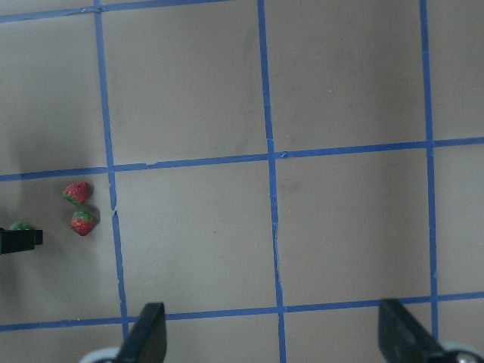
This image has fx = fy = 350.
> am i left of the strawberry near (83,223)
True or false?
false
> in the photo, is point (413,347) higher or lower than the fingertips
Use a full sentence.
In the photo, point (413,347) appears lower than the fingertips.
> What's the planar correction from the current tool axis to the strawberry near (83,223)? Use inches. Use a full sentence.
To line the gripper up with the strawberry near (83,223) in its own frame, it should move 9.7 inches to the left and 1.5 inches down.
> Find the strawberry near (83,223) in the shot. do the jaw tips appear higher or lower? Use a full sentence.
In the shot, the jaw tips appear lower than the strawberry near (83,223).
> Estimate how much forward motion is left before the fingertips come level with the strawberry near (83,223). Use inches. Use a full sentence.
In the pointing direction, the distance still to close between the jaws and the strawberry near (83,223) is 13.5 inches.
